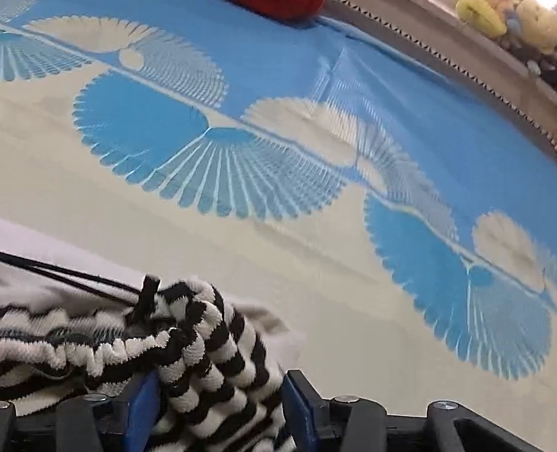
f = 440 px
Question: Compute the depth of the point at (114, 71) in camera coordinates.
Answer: around 43.5 centimetres

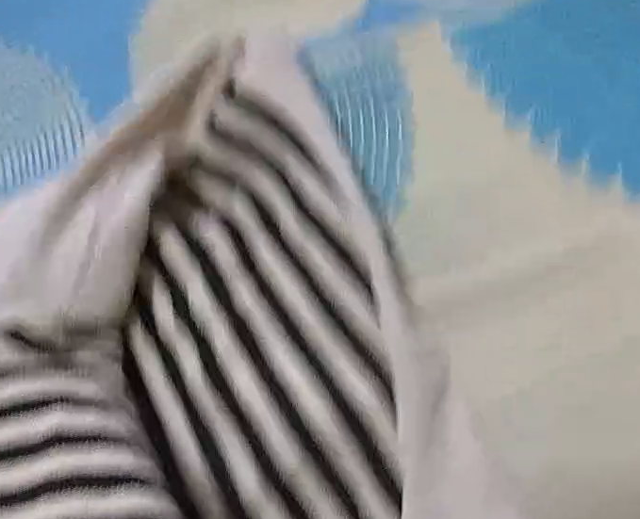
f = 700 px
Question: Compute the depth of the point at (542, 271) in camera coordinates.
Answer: around 24.9 centimetres

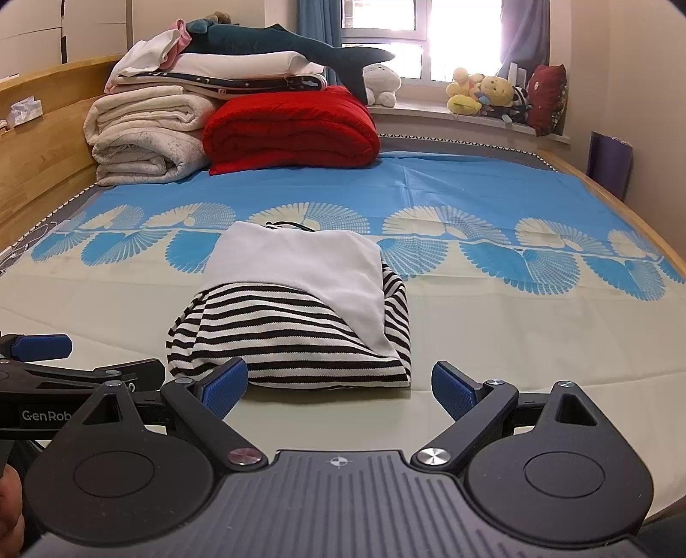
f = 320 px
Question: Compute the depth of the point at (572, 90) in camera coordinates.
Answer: around 97.8 centimetres

